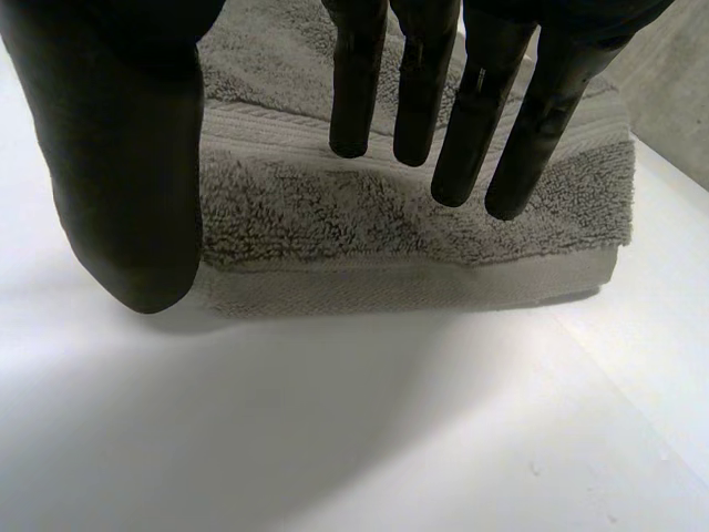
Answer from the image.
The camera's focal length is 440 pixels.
[request] Guess how far the surface at (x=672, y=85) is from the lens.
[reply] 57.2 centimetres.
[request] Please compute the straight-line distance between the surface at (x=668, y=37) and the surface at (x=669, y=49).
[reply] 1.6 centimetres.
[request] Using depth, how far is the surface at (x=672, y=85) from the surface at (x=618, y=70)?
[reply] 7.5 centimetres.
[request] I want to know how far the surface at (x=618, y=70) is from the camera.
[reply] 61.8 centimetres.
[request] What is the distance between the camera and the surface at (x=668, y=37)?
[reply] 56.9 centimetres.
[request] I want to know how far the surface at (x=663, y=42) is from the surface at (x=655, y=137).
[reply] 12.2 centimetres.
